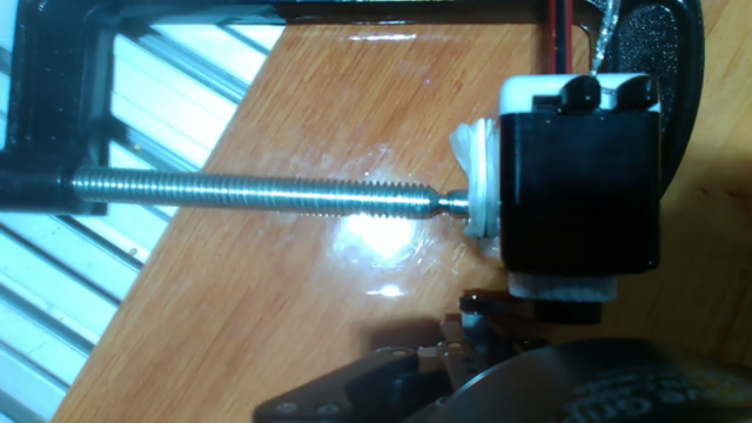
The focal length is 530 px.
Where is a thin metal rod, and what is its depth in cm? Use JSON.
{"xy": [111, 186], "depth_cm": 21.9}
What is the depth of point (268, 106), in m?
0.243
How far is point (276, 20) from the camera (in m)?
0.240
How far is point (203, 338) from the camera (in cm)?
24.3
